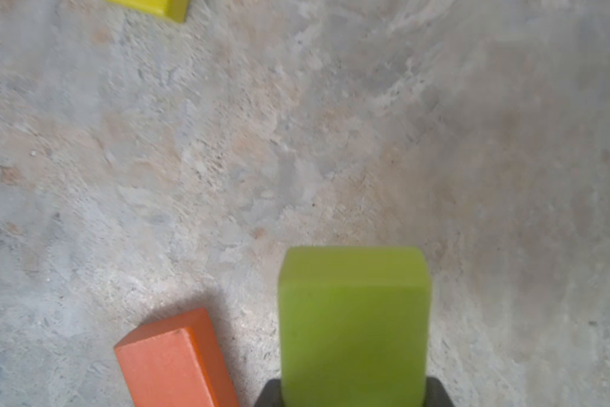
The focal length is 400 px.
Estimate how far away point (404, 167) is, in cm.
14.5
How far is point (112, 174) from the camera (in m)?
0.148
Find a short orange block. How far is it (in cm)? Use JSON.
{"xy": [169, 355], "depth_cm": 13.9}
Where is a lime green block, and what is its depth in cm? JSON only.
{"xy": [353, 292], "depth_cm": 7.9}
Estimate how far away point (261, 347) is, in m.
0.154
